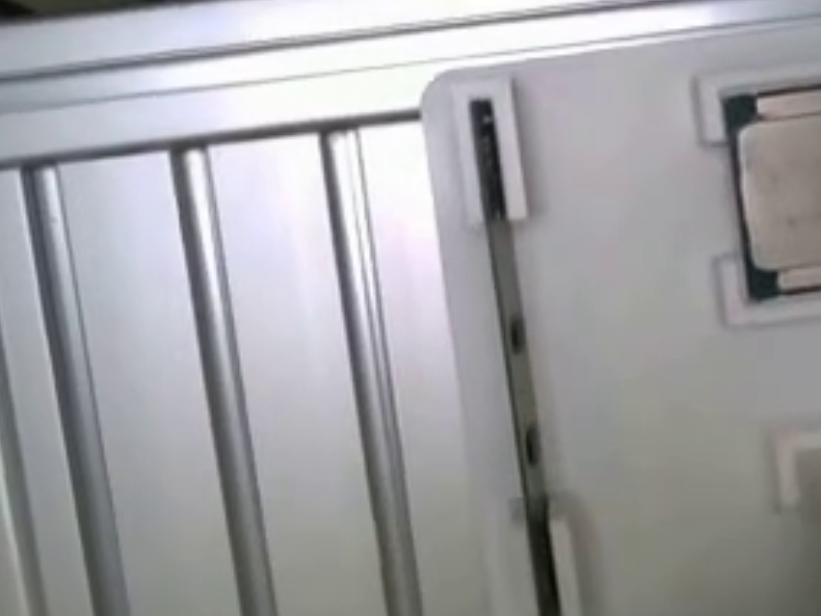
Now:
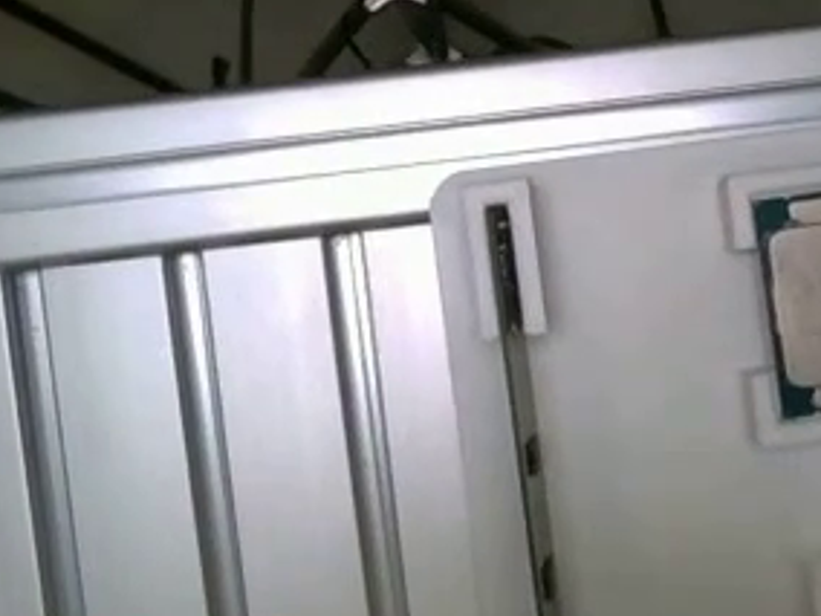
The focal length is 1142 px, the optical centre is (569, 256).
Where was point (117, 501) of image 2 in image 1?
[134, 378]
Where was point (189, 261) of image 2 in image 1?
[195, 156]
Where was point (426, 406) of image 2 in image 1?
[419, 288]
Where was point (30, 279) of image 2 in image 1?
[47, 173]
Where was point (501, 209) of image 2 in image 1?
[485, 105]
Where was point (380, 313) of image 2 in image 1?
[375, 203]
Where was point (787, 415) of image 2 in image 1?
[753, 297]
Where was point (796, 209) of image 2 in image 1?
[763, 105]
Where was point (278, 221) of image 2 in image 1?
[279, 118]
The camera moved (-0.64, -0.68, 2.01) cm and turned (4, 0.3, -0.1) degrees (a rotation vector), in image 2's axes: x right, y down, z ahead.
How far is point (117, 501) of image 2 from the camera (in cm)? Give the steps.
In image 1: (134, 378)
Lens distortion: small
Without the rotation = (134, 378) rotated by (-4, -0.3, 0.1) degrees = (122, 459)
Parallax in y = 459 - 501 = -42 px
Pixels from centre = 459 - 256 = 203 px
Depth = (focal length × move down - pixels from centre × move ahead) / parallax = (1142 × (-0.68) - 203 × 2.01) / (-42) = (-776.56 - 408.03) / (-42) = -1184.59 / (-42) = 28.2 cm
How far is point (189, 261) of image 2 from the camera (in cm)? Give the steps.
In image 1: (195, 156)
Lens distortion: small
Without the rotation = (195, 156) rotated by (-4, -0.3, 0.1) degrees = (190, 235)
Parallax in y = 235 - 261 = -26 px
Pixels from centre = 235 - 256 = -21 px
Depth = (focal length × move down - pixels from centre × move ahead) / parallax = (1142 × (-0.68) - (-21) × 2.01) / (-26) = (-776.56 - (-42.21)) / (-26) = -734.35 / (-26) = 28.2 cm
